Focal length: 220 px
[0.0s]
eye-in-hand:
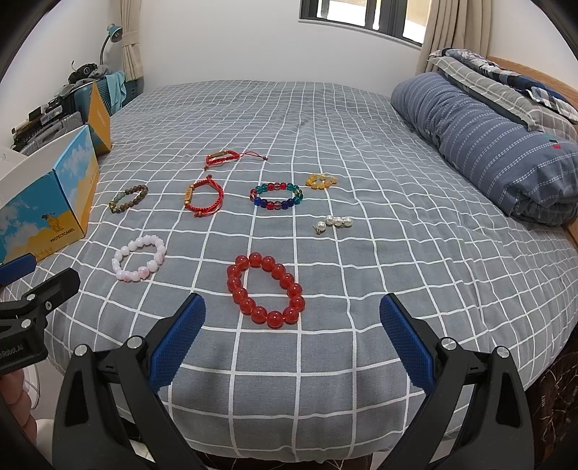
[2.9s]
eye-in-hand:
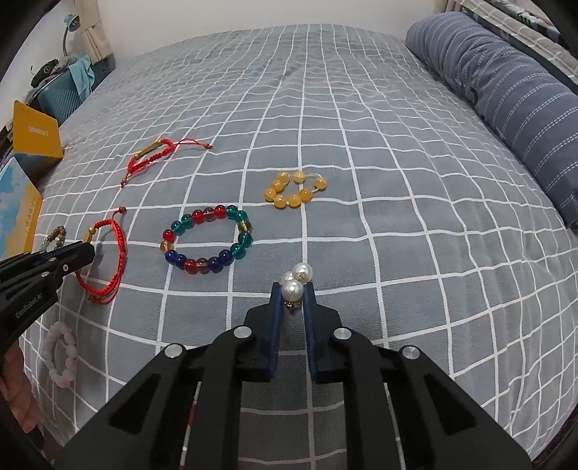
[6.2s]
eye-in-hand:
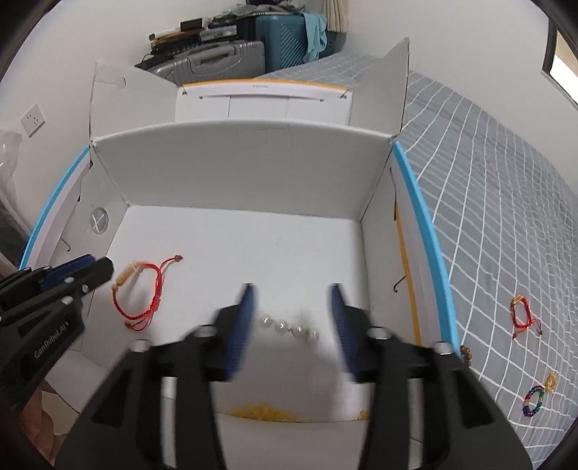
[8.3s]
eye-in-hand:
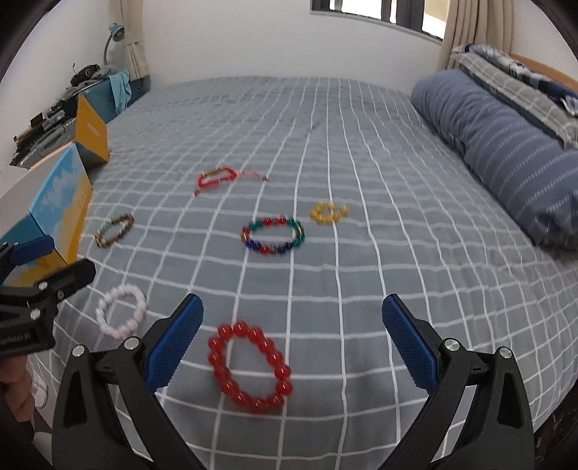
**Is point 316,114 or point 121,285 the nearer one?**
Point 121,285

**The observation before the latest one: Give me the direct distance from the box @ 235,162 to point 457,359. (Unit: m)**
0.220 m

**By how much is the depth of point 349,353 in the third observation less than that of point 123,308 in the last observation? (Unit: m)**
0.099 m

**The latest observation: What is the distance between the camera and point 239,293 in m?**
0.203 m

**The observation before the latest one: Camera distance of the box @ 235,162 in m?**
0.202 m

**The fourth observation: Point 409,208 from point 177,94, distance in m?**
1.131 m

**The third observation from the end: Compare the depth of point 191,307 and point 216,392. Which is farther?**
Point 191,307

